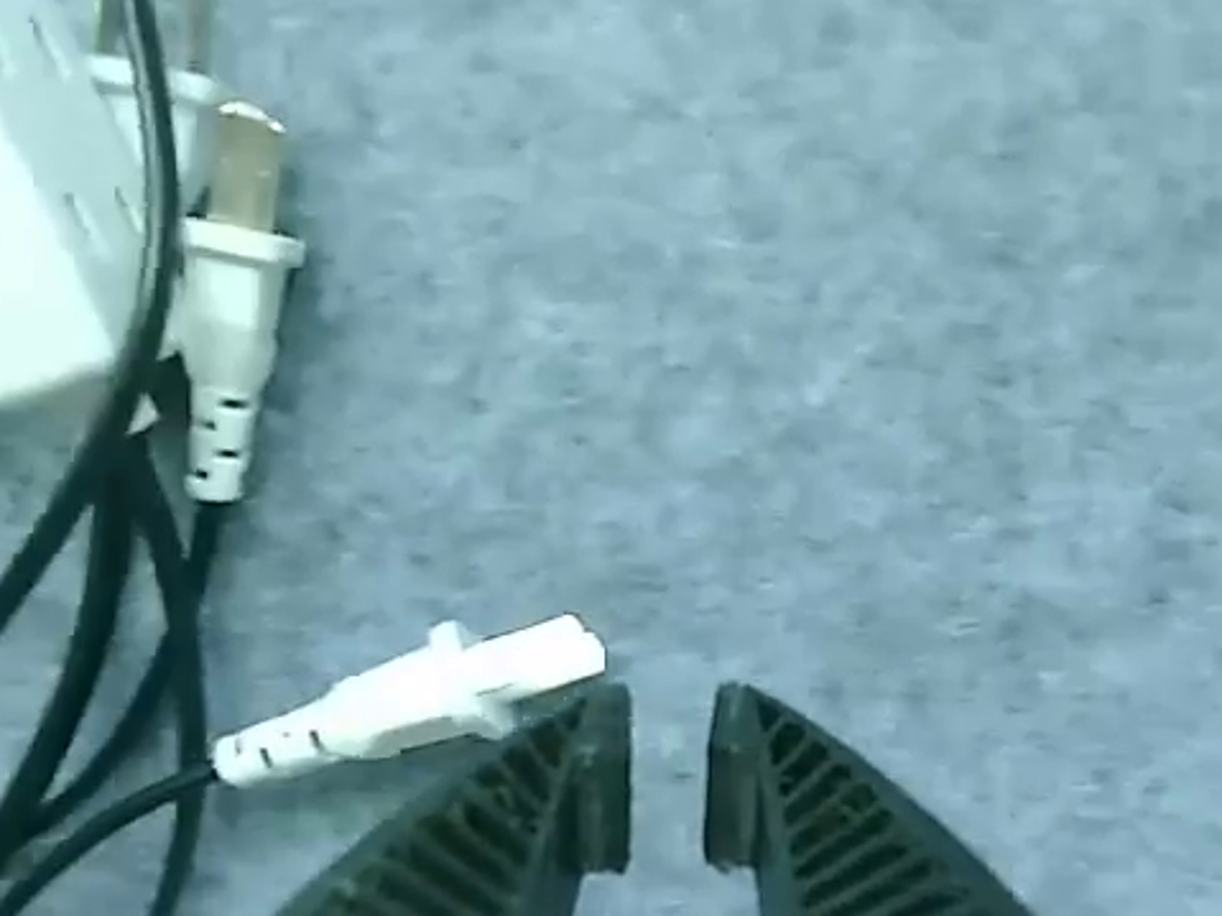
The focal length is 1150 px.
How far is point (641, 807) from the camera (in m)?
0.176
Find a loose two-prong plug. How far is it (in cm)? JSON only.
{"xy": [419, 692], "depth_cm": 16.2}
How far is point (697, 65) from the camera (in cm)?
17.0
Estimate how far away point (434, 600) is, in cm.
17.4
